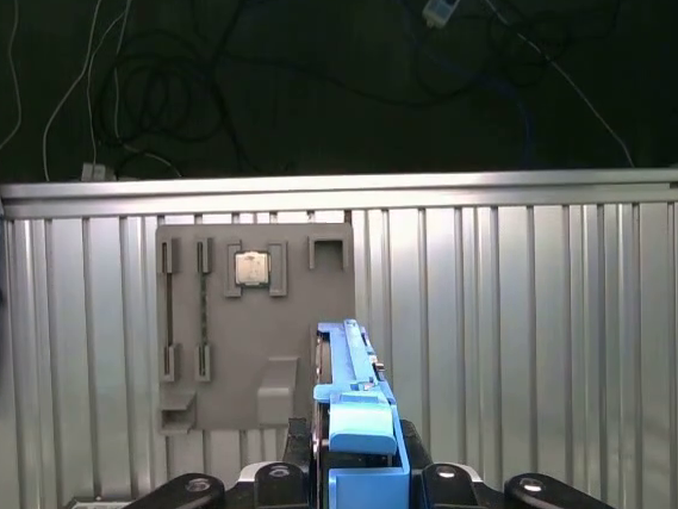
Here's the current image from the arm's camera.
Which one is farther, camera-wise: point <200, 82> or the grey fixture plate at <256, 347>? point <200, 82>
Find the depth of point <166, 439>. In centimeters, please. roughly 49.9 centimeters
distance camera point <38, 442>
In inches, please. roughly 19.3 inches
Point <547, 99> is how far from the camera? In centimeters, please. roughly 137.6 centimeters
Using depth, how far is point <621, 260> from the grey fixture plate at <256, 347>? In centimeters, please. roughly 41.2 centimeters
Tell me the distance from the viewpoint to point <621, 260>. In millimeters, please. roughly 527 millimeters
